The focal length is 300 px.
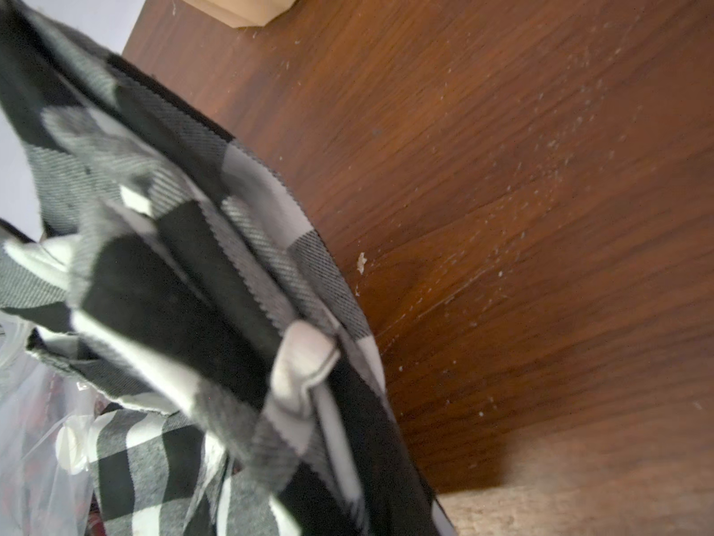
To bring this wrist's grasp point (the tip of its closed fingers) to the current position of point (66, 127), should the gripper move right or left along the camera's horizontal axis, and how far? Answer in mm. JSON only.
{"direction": "left", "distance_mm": 56}

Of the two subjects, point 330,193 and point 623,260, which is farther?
point 330,193

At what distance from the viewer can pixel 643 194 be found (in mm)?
118

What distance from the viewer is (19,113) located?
0.197ft

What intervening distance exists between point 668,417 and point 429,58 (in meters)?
0.183

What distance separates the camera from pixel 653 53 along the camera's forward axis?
0.398ft

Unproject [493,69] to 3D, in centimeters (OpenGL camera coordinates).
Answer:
(6.8, 9.2, -15.2)

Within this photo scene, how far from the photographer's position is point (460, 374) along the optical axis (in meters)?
0.142

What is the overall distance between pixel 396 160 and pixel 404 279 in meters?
0.064

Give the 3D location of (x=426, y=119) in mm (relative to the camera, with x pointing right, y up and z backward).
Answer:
(38, 76, -167)

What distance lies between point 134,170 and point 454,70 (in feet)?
0.531

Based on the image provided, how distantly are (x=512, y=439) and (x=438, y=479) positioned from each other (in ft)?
0.126

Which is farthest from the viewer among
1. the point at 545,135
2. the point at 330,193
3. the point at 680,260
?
the point at 330,193

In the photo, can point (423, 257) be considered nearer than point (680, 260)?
No

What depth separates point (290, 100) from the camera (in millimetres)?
222

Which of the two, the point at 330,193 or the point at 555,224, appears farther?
the point at 330,193

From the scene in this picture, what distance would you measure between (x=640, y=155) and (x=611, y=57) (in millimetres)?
42

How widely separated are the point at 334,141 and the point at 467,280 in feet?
0.388

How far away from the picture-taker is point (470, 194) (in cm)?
15.0

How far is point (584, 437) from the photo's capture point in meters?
0.118

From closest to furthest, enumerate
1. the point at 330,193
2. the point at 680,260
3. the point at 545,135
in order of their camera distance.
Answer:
the point at 680,260, the point at 545,135, the point at 330,193

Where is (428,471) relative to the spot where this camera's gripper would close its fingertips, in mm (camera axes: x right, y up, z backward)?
(36, -39, -48)

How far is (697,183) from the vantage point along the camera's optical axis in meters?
0.111

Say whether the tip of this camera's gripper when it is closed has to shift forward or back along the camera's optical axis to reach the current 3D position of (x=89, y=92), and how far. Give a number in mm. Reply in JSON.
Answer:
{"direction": "back", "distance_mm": 33}

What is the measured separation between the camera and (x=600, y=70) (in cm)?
12.9

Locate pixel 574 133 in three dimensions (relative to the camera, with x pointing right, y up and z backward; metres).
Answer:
(0.093, 0.053, -0.131)

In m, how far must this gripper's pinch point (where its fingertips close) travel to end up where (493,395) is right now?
0.074
